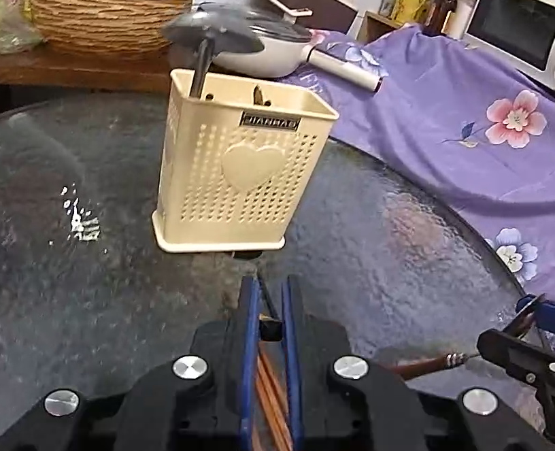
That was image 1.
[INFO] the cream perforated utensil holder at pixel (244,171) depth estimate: 36.3 cm
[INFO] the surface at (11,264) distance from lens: 31.2 cm
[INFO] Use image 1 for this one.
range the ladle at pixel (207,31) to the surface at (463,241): 50.3 cm
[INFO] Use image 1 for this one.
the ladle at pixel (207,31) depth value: 22.3 cm
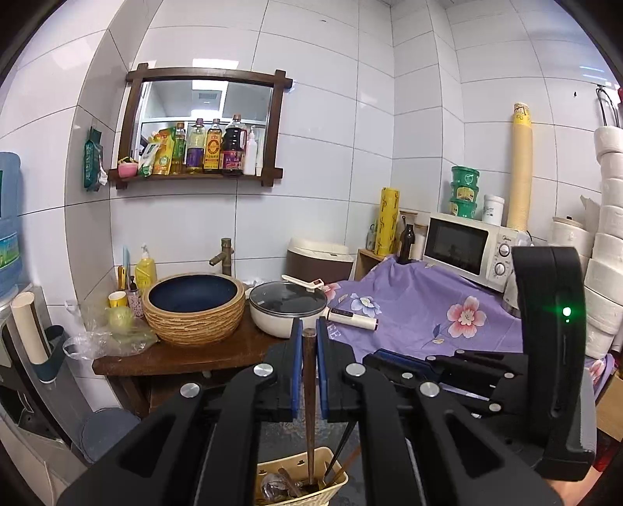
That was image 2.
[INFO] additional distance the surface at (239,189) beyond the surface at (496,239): 28.8 cm
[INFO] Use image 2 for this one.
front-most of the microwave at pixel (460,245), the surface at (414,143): The microwave at pixel (460,245)
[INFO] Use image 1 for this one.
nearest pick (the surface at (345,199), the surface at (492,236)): The surface at (345,199)
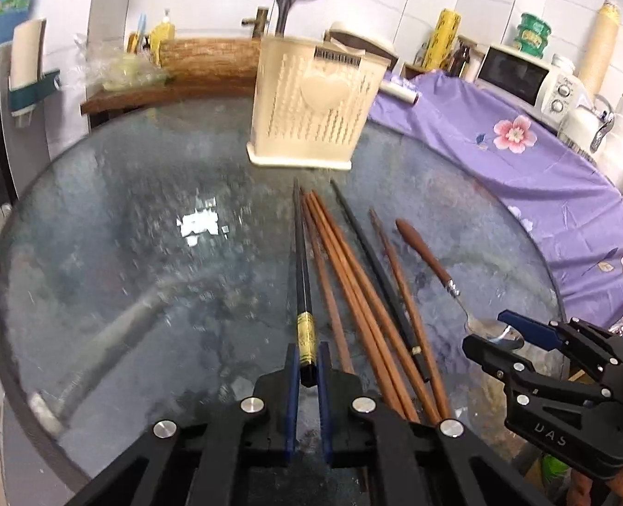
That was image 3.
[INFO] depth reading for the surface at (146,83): 60.7 cm
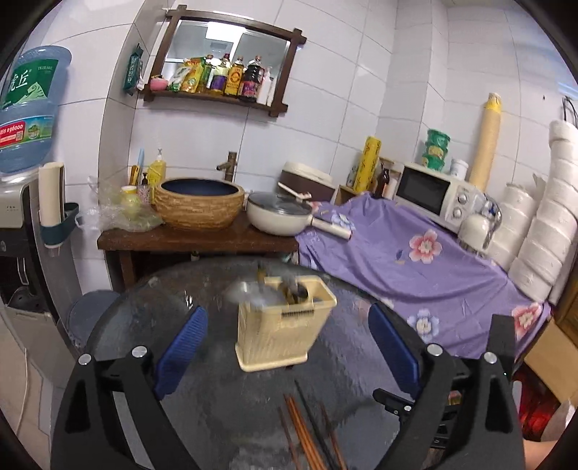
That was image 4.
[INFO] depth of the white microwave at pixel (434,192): 92.3 cm
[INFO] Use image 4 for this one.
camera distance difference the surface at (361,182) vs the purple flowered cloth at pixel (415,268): 43.8 cm
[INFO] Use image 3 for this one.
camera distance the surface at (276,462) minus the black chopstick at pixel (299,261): -14.9 cm
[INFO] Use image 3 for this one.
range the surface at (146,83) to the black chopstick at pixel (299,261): 79.2 cm
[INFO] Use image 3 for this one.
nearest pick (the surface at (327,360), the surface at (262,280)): The surface at (327,360)
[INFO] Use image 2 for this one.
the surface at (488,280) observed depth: 76.1 cm
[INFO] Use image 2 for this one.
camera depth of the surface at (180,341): 64.3 cm
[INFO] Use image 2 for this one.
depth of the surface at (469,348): 68.4 cm
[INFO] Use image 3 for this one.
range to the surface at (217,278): 19.2 cm
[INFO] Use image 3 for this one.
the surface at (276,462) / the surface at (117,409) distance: 10.8 cm
